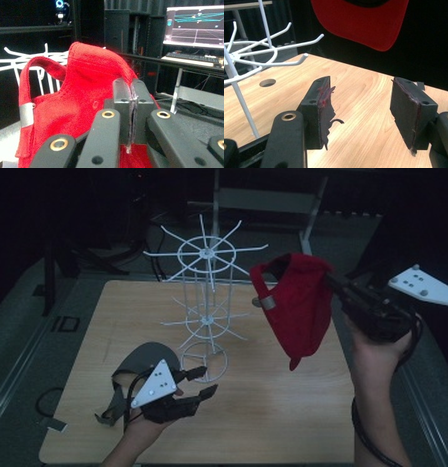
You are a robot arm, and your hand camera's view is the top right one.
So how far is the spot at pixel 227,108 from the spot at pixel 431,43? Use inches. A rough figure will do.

49 inches

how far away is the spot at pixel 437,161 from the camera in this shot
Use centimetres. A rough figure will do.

7 centimetres

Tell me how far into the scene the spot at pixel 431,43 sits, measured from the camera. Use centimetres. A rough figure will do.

112 centimetres

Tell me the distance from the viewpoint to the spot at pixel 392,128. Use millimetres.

345 millimetres

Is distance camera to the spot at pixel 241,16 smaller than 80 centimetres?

nope

